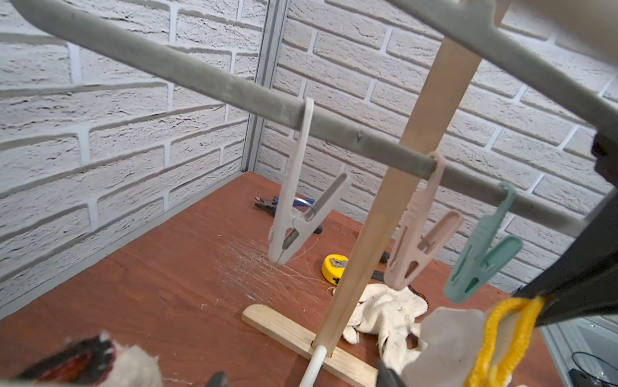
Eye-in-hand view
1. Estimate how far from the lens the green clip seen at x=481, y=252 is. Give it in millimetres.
From the lens, the green clip seen at x=481, y=252 is about 181 millimetres away.
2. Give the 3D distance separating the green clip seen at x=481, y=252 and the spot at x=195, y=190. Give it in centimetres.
The distance from the green clip seen at x=481, y=252 to the spot at x=195, y=190 is 56.1 centimetres.
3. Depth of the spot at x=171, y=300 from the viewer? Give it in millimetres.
The spot at x=171, y=300 appears at a camera distance of 375 millimetres.
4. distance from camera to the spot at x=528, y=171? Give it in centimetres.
The range from the camera to the spot at x=528, y=171 is 59.8 centimetres.
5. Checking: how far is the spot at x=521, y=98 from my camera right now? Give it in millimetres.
In camera coordinates, the spot at x=521, y=98 has a depth of 564 millimetres.
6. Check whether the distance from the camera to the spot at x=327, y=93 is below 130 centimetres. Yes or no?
yes
